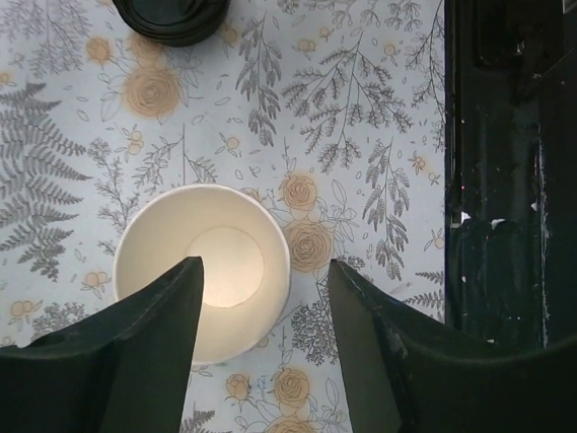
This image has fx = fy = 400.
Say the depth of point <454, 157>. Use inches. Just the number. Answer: 12.7
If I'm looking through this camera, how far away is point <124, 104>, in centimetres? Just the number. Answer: 30.9
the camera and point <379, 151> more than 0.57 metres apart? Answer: no
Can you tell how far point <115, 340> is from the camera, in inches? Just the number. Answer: 2.9
